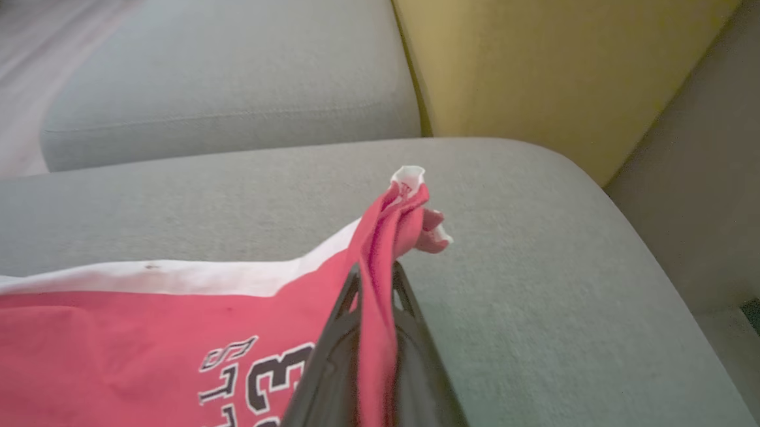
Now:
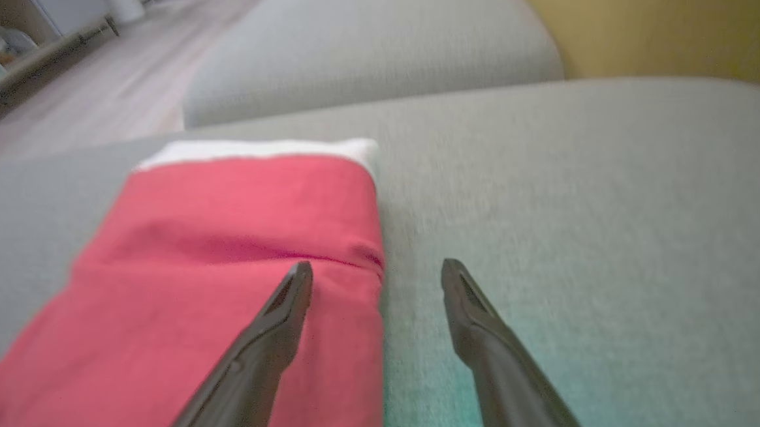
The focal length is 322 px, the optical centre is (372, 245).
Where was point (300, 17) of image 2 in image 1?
[167, 40]
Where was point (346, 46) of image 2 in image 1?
[206, 82]
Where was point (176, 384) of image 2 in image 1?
out of view
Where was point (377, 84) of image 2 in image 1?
[235, 123]
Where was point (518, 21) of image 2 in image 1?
[374, 63]
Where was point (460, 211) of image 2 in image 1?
hidden
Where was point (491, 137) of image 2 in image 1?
[282, 217]
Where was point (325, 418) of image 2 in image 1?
out of view
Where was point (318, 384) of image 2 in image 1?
out of view
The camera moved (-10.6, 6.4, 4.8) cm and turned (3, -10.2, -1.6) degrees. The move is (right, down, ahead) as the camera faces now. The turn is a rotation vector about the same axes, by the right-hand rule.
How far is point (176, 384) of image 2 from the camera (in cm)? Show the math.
Match in image 1: out of view, so can't triangulate
Depth by eye ≈ 9.6 cm
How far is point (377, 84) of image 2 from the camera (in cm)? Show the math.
Match in image 1: (235, 123)
Lens distortion: small
With the camera's turn undone = (235, 123) rotated by (-3, 10.2, 1.6) degrees = (303, 145)
Shift in x = 303 − 377 = -74 px
Pixels from centre = 303 − 372 = -69 px
Depth = (focal length × move right − pixels from centre × move ahead) / shift = (322 × (-10.6) − (-69) × 4.8) / (-74) = (-3413.2 − (-331.2)) / (-74) = -3082 / (-74) = 41.6 cm
